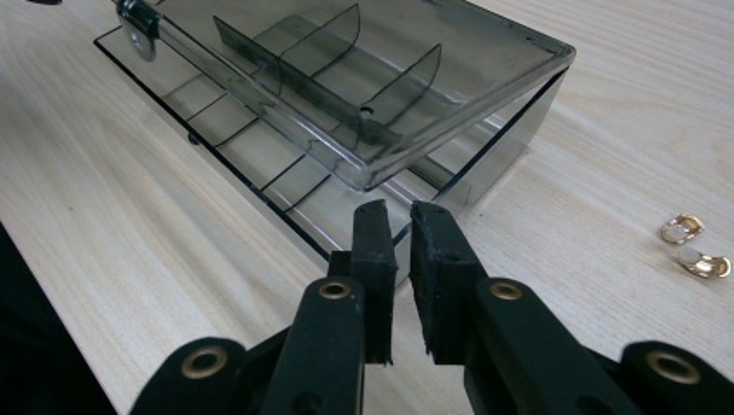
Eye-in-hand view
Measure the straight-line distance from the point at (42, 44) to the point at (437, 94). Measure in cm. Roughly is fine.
Roughly 28 centimeters.
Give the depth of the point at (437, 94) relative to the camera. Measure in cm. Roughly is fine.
Estimated at 20 centimeters.
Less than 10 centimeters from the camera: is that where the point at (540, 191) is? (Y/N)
N
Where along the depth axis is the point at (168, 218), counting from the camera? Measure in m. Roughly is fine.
That's 0.18 meters.
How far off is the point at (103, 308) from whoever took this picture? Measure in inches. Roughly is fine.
About 6 inches from the camera.
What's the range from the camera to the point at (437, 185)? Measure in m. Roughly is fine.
Estimated at 0.17 meters.
